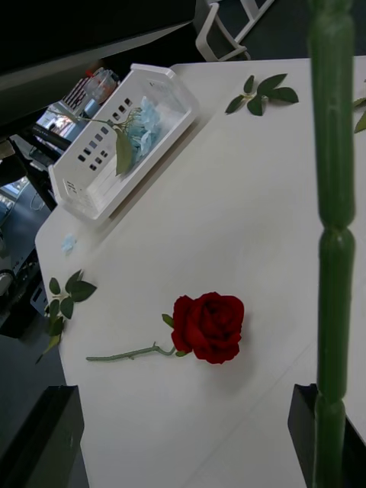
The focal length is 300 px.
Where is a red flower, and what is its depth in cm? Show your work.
Position in the image: (213, 328)
Endpoints: (174, 322), (240, 331)
Size in pixels = √((240 − 174)² + (331 − 322)²) = 67 px
True size ≈ 7.8 cm
Depth = focal length × true size / size in pixels = 300 × 7.8 / 67 = 34.9 cm
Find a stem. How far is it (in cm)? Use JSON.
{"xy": [154, 348], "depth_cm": 43.4}
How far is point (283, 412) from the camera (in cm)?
29.4
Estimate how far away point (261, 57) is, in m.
2.067
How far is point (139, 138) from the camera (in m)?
0.706
